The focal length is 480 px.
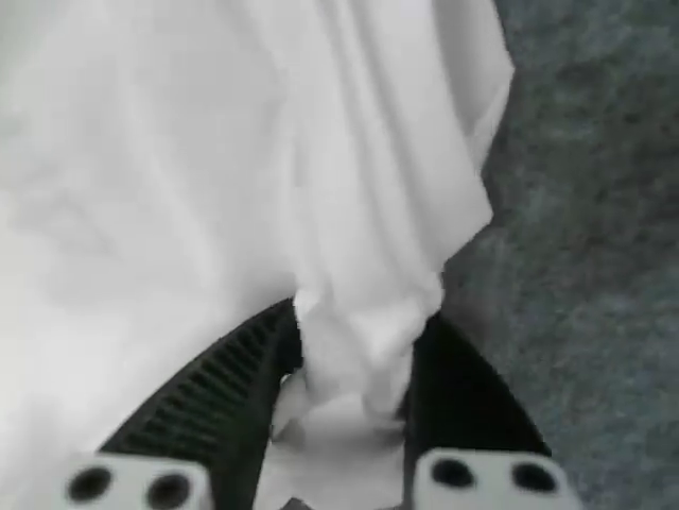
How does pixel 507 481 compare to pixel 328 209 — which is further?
pixel 328 209

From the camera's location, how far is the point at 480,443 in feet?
0.269

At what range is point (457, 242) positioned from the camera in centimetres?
10.1

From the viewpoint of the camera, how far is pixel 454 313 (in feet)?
0.368

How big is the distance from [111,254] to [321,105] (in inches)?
2.33

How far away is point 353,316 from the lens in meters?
0.104

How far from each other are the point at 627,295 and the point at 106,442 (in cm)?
10.9

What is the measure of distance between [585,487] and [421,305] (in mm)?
89

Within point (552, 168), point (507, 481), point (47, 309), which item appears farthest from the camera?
point (47, 309)

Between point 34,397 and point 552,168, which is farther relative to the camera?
point 34,397

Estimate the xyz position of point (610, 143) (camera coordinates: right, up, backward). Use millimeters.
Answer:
(52, 20, -91)

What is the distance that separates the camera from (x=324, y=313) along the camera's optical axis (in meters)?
0.106

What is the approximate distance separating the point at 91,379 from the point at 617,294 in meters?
0.130

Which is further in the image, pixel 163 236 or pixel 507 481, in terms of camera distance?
pixel 163 236

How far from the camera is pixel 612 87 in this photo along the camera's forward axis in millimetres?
86

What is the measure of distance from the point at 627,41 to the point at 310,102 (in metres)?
0.056

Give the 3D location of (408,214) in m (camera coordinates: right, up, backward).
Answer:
(0.015, 0.007, -0.094)

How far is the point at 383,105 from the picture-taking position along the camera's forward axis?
0.282ft

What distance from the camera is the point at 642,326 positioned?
0.367ft

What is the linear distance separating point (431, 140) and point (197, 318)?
0.221 ft

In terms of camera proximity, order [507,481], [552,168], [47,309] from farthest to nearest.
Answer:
1. [47,309]
2. [552,168]
3. [507,481]

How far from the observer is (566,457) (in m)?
0.135

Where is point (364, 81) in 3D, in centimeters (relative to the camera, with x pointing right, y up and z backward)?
(0.5, 2.9, -8.4)
